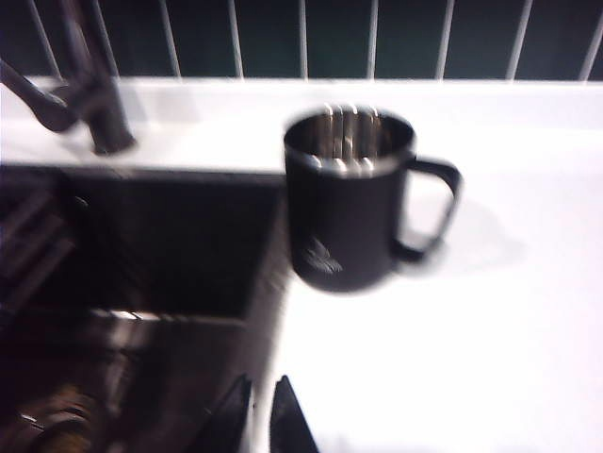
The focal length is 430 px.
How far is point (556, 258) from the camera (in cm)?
32.9
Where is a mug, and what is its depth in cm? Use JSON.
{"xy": [347, 199], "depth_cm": 25.3}
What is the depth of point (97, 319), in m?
0.543
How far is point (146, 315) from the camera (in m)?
0.541
